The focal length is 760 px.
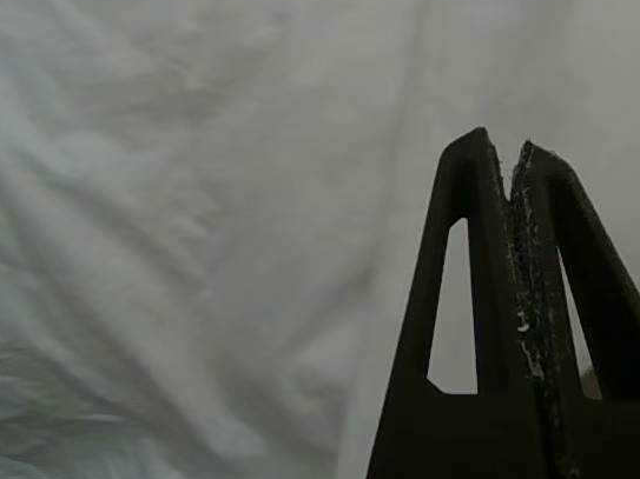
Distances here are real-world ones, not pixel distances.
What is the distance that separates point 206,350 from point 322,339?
0.280ft

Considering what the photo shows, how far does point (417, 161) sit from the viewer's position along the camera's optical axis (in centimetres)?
40.3

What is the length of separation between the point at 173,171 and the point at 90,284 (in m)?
0.088

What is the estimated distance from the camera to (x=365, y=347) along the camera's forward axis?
1.417ft

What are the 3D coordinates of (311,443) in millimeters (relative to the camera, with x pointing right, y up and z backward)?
(-3, -128, -490)

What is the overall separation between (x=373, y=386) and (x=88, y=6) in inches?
10.66

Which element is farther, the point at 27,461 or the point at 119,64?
the point at 27,461

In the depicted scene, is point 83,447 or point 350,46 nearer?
point 350,46

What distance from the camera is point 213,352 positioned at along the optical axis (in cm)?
50.2

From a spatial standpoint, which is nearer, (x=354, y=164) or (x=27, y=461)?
(x=354, y=164)

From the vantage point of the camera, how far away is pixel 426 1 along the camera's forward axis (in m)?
0.403

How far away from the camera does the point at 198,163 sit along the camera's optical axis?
46.5cm

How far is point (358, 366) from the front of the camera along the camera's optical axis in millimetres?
439

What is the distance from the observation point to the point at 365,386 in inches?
16.94

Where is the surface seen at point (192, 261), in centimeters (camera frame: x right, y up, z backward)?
(-7.6, -1.3, -48.8)

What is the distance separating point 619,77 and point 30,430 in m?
0.462

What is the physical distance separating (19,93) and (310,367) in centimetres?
23.3

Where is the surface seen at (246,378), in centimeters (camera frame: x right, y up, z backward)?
(-4.4, -8.7, -49.6)

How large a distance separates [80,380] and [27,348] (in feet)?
0.125

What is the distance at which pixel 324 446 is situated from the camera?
483mm

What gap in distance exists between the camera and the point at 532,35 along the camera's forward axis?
36.6cm
